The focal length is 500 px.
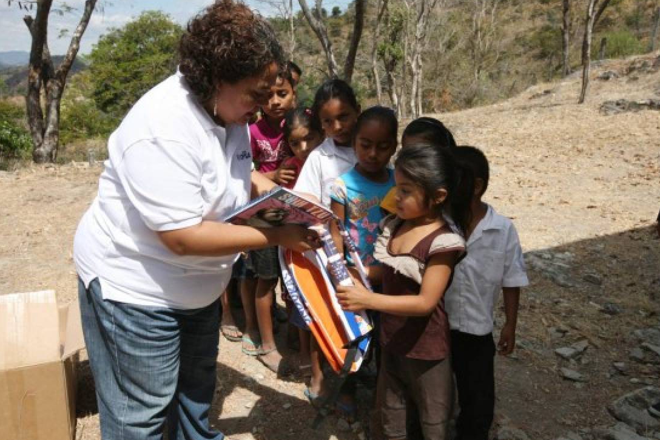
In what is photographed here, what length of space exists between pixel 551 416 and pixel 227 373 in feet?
5.94

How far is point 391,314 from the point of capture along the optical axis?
1958mm

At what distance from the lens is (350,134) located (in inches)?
98.5

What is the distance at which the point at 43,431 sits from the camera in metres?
2.16

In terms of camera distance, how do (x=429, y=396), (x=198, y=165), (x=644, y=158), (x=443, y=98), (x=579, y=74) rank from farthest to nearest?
(x=443, y=98), (x=579, y=74), (x=644, y=158), (x=429, y=396), (x=198, y=165)

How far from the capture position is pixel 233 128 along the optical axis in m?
1.66

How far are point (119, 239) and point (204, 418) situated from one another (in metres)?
0.99

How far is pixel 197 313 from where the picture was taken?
1.83 meters

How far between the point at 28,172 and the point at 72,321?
6104 mm

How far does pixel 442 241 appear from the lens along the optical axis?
1.78 metres

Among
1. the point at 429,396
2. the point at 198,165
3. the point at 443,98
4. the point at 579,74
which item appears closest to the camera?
the point at 198,165

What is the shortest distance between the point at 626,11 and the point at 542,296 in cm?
3820

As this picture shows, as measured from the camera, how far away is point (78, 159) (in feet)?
39.9

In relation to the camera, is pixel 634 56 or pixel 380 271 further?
pixel 634 56

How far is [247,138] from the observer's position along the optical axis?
1.75 meters

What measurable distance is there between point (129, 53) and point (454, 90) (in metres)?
18.0

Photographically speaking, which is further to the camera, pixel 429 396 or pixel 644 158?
pixel 644 158

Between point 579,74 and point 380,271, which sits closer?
point 380,271

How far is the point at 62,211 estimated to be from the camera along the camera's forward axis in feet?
19.4

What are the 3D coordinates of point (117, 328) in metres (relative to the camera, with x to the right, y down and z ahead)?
(-0.69, 0.35, 1.60)

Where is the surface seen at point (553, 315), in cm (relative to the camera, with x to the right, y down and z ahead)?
(166, 71, 371)

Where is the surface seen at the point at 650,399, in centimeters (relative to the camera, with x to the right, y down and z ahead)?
(175, 98, 273)

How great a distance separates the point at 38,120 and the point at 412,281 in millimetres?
9246
